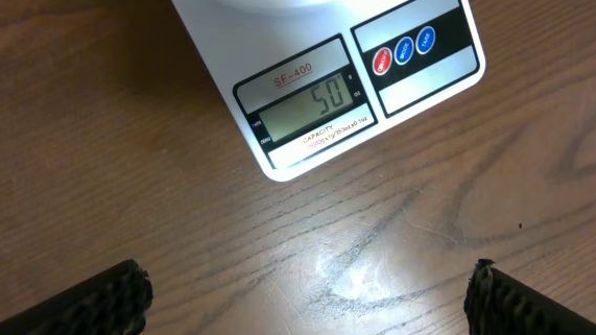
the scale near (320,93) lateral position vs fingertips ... 0.5cm to the right
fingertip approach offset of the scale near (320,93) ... 11.8cm
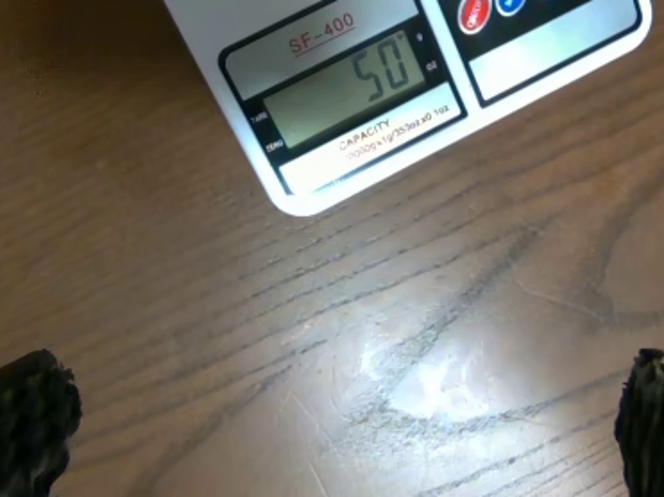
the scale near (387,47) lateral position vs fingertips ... 1.1cm to the right
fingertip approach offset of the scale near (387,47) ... 12.0cm
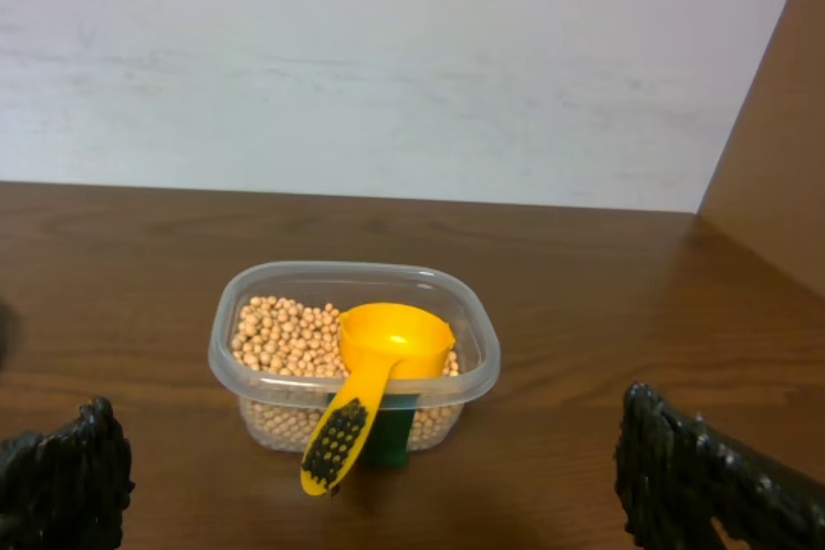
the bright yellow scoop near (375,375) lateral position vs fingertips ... 0.6cm to the right
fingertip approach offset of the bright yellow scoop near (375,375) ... 13.0cm
